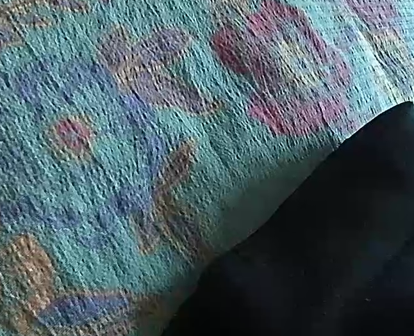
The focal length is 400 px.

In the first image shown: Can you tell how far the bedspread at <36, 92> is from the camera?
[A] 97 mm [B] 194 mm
[A]
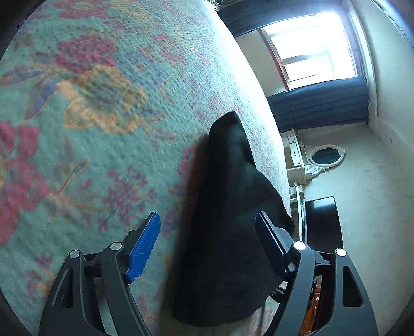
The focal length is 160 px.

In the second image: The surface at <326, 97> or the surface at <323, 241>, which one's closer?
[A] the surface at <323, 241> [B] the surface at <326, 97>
[A]
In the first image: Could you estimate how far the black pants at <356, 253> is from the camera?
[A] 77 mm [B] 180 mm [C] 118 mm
[C]
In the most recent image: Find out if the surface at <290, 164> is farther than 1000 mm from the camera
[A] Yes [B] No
[A]
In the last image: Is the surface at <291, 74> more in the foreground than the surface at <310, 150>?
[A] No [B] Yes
[B]
